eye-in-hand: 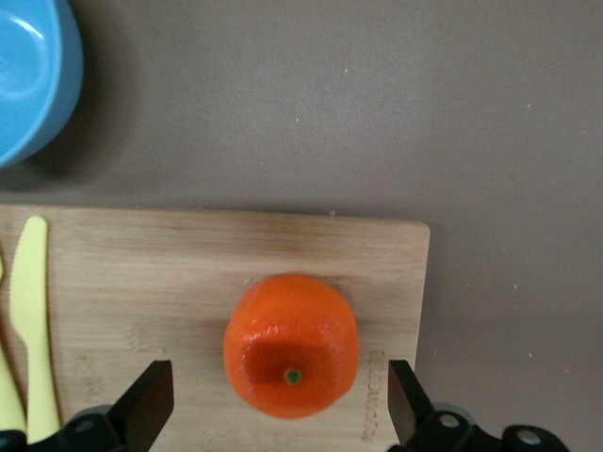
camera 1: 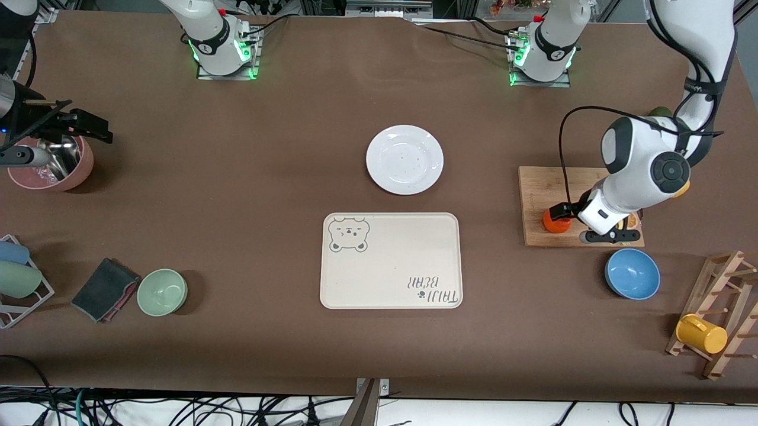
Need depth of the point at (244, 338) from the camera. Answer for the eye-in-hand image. roughly 17.9 cm
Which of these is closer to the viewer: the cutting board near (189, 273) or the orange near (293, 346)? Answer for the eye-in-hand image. the orange
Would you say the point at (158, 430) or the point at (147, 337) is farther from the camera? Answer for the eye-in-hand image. the point at (147, 337)
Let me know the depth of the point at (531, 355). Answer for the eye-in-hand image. roughly 25.7 cm
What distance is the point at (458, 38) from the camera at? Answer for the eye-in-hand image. roughly 21.8 cm
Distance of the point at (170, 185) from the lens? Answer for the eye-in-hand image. roughly 22.7 cm
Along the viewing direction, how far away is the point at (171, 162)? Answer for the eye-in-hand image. roughly 22.4 cm
